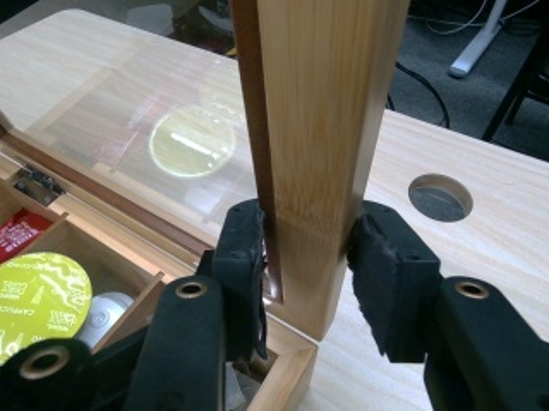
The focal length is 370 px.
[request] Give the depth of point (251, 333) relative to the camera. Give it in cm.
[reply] About 7.4 centimeters.
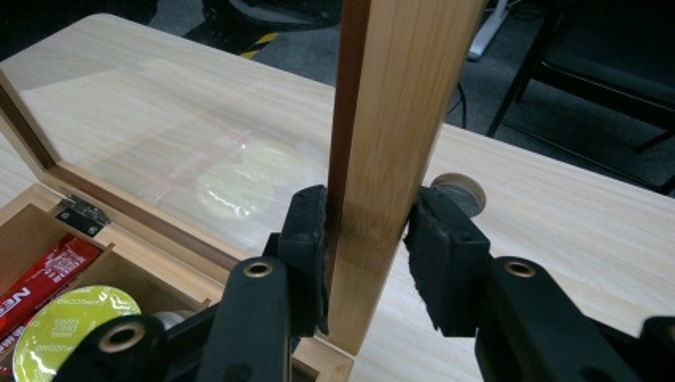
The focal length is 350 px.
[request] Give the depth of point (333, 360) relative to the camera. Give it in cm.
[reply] About 16.3 centimeters.
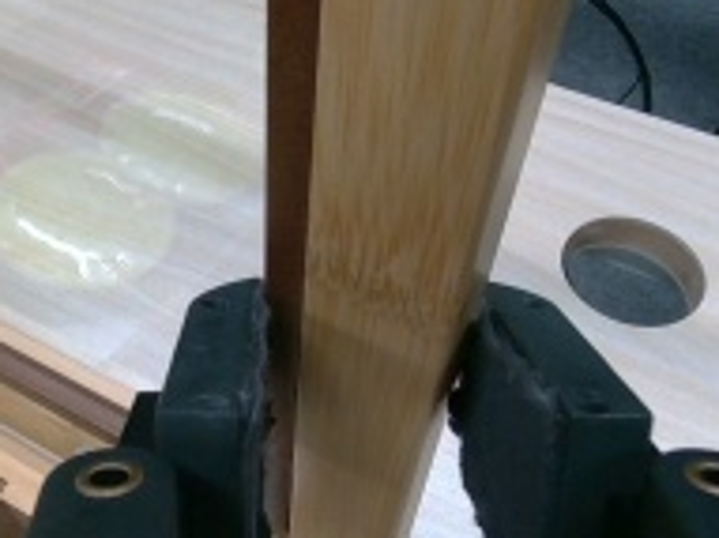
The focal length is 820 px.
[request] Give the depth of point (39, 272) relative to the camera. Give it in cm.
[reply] About 28.9 centimeters.
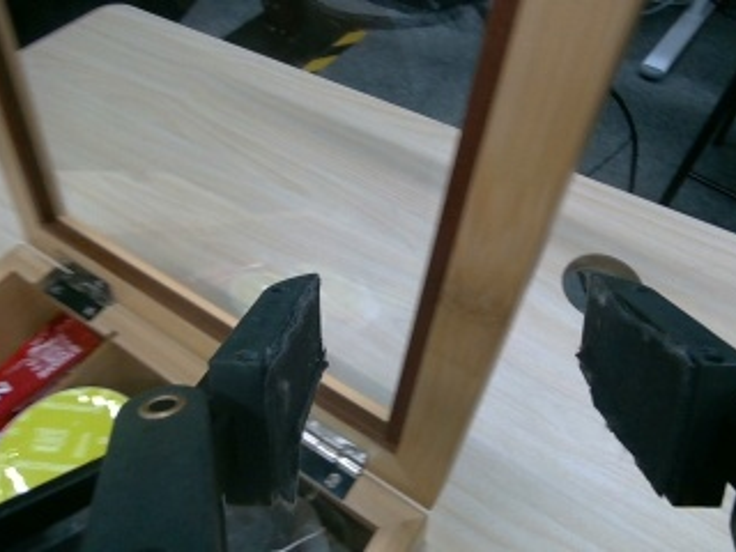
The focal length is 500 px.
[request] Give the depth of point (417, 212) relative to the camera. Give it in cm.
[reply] About 34.2 centimeters.
